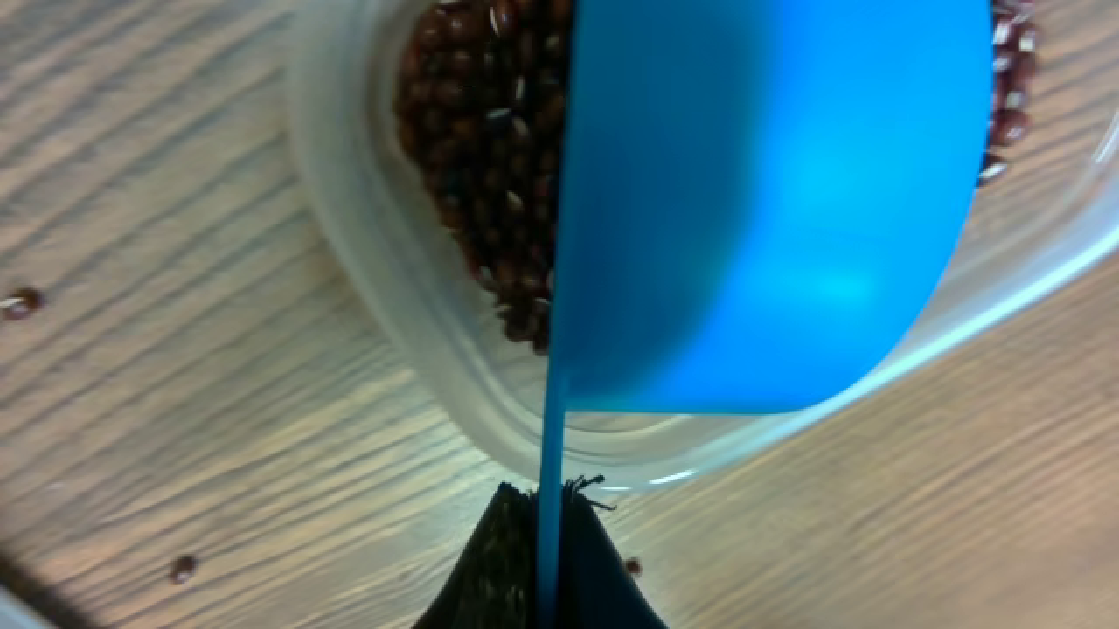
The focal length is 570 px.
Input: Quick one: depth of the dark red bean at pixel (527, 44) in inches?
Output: 4.6
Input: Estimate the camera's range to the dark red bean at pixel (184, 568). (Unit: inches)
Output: 7.1
